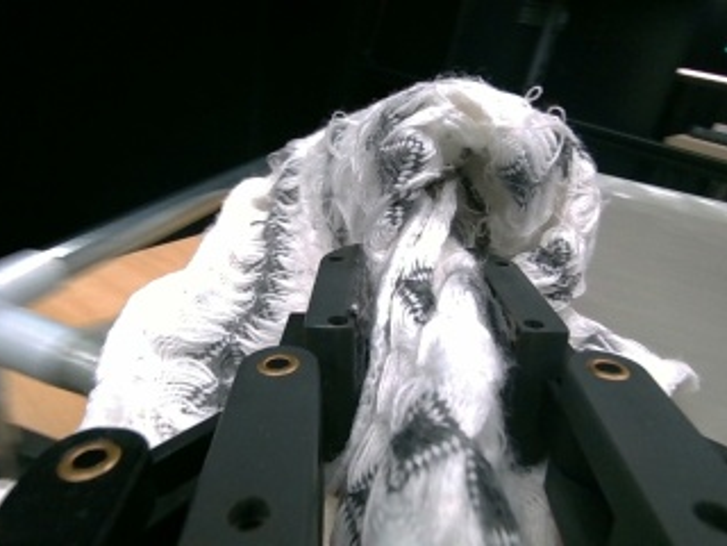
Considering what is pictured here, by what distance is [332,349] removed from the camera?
0.251ft

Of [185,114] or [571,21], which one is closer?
[185,114]

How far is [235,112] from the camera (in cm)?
127.6

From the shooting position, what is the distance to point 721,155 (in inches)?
42.43

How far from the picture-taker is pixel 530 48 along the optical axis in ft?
6.02

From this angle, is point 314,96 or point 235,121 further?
point 314,96

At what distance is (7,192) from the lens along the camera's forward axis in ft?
3.04

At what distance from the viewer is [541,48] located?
182.4cm

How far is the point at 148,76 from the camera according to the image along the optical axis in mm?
1059

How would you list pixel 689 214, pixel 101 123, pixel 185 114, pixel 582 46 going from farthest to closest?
pixel 582 46
pixel 185 114
pixel 101 123
pixel 689 214

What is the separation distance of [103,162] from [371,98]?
0.78m

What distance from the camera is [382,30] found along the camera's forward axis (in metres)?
1.41

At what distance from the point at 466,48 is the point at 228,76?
676mm

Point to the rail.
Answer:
(19, 335)

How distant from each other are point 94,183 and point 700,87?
5.230ft

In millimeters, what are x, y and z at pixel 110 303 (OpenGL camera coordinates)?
(-217, -26, -425)

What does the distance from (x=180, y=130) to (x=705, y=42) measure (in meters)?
1.37

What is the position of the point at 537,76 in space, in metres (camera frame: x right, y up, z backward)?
(0.670, 0.755, -1.877)
